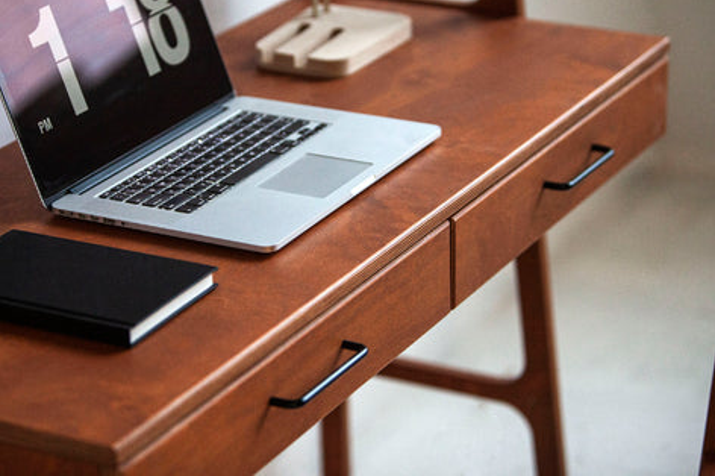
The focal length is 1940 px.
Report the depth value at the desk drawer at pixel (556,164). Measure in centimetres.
Looks like 204.4 centimetres.

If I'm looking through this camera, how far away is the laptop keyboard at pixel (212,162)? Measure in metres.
I'd say 1.918 metres.

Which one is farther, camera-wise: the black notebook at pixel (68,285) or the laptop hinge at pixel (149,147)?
Looks like the laptop hinge.

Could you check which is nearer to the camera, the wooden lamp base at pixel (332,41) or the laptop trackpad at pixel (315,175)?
The laptop trackpad is in front.

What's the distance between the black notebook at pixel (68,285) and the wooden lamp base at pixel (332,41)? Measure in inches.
Close to 25.0 inches.

